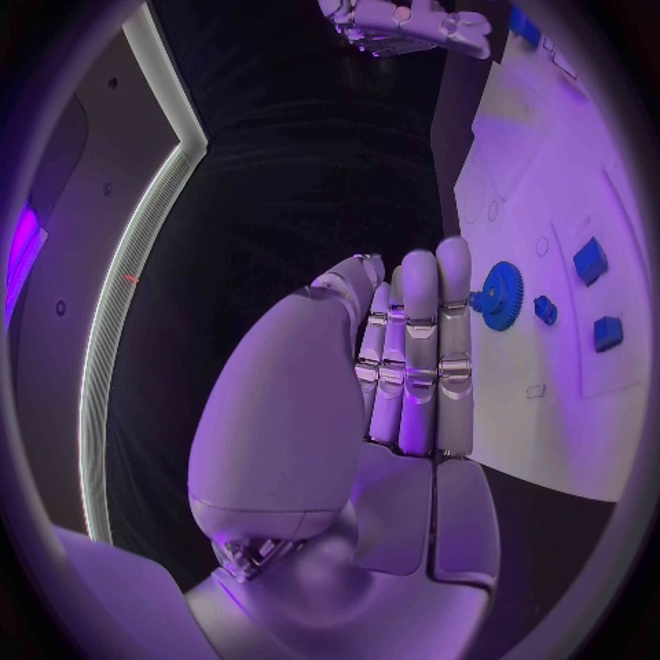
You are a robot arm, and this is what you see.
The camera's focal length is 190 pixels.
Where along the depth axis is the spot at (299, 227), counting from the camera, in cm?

Roughly 73.2 cm from the viewpoint.

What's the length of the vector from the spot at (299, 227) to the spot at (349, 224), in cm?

About 21.4 cm.

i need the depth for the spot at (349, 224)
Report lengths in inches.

I'd estimate 27.5 in.

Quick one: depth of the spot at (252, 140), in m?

Maybe 0.910 m.

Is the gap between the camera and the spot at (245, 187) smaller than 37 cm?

No.

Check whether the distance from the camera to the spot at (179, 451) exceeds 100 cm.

No.

